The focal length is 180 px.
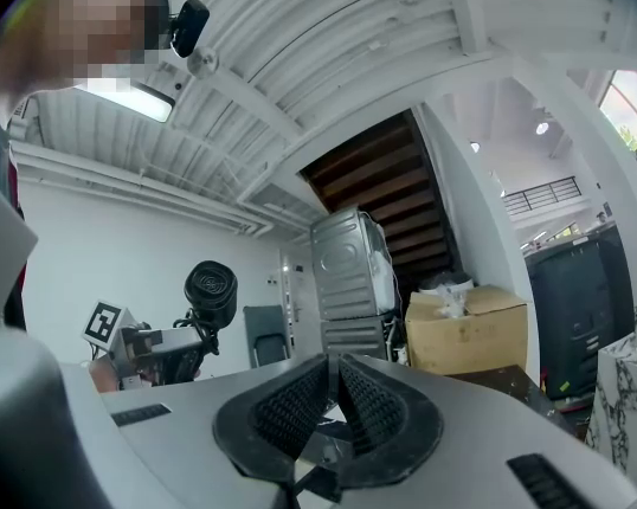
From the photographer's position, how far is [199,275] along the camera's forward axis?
220mm

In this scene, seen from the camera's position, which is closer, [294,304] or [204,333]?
[204,333]

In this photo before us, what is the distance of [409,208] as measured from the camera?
6.298 feet

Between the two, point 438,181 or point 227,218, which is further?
point 227,218

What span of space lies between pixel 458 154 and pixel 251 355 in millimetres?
2910

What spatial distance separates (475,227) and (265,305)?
275.7cm

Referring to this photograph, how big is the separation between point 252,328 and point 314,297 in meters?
1.390

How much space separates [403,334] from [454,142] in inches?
57.26

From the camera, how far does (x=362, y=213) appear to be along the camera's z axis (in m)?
1.386

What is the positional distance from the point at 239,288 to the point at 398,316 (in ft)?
6.940

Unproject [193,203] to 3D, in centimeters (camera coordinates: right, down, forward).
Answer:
(-150.1, -62.2, 192.6)

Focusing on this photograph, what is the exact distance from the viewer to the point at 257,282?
8.911 ft

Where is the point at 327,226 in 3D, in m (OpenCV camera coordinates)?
(0.072, -0.233, 1.488)

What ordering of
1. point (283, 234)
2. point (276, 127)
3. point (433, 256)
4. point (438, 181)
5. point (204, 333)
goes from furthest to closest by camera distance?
point (283, 234)
point (433, 256)
point (438, 181)
point (276, 127)
point (204, 333)

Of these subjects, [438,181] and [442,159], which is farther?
[438,181]

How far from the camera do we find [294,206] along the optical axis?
2.721 m

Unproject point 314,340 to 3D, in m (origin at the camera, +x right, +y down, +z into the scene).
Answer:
(-0.094, 1.522, 2.993)

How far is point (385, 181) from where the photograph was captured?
191.2 cm

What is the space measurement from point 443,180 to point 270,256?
2.791m

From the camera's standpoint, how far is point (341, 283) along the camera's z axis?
51.66 inches

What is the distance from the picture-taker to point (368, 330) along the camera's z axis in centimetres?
111.0

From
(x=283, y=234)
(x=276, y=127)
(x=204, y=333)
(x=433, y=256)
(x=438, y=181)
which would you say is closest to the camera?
(x=204, y=333)

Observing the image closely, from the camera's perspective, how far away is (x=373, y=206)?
2.142 m
